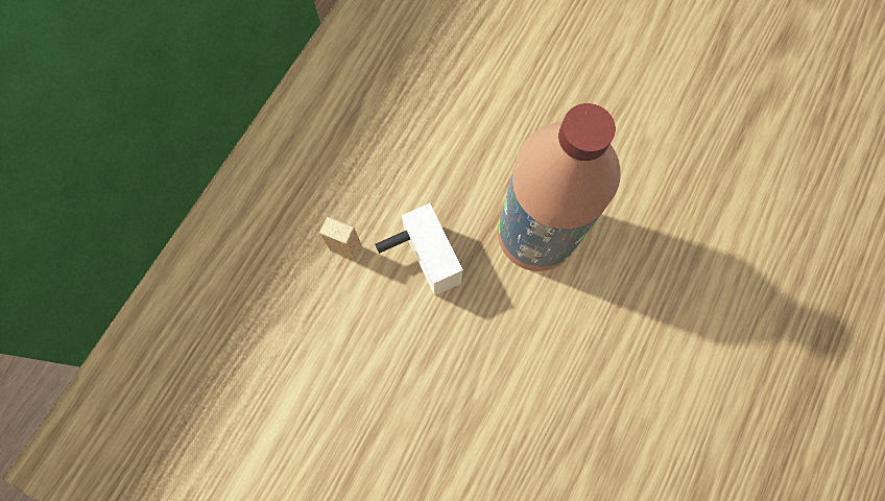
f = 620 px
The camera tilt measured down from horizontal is 74°.
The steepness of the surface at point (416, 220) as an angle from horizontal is 0°.
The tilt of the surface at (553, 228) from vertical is 0°.
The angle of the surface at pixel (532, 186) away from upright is 29°.
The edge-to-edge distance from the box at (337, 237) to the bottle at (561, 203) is 12cm.
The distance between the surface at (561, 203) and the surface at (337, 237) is 18cm.
